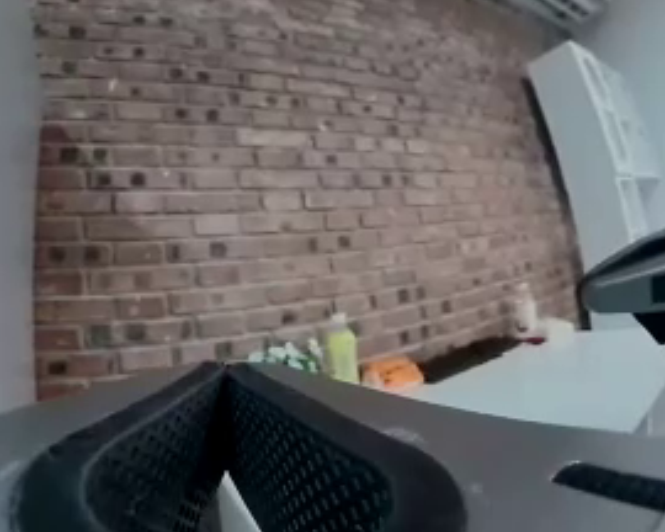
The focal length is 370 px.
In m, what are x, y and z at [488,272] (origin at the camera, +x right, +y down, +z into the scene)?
(0.563, 0.033, 1.391)

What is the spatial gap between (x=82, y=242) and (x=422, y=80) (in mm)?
1287

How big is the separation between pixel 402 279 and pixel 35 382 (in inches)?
38.41

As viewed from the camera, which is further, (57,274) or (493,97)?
(493,97)

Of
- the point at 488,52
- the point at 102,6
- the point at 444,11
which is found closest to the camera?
the point at 102,6

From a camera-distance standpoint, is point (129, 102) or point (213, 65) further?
point (213, 65)

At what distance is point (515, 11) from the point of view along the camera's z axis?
1.998 meters

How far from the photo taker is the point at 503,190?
4.963 ft

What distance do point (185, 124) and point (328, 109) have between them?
0.451 m

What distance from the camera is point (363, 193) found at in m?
1.104

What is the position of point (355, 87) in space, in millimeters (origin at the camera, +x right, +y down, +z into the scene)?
(99, -569, 1143)

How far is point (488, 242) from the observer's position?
1.410 m

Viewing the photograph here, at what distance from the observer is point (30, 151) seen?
0.502 metres

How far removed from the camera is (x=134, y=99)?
74.7 cm

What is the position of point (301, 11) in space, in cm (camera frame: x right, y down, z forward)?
(-5.9, -83.7, 106.2)

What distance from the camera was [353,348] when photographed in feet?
3.044

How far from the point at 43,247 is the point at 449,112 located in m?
1.425

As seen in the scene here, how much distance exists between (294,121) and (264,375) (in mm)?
991

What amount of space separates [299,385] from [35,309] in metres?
0.773

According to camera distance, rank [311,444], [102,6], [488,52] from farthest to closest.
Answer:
1. [488,52]
2. [102,6]
3. [311,444]

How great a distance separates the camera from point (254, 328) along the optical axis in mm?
886

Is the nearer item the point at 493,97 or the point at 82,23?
the point at 82,23

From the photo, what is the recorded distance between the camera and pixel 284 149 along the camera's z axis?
97.1 cm
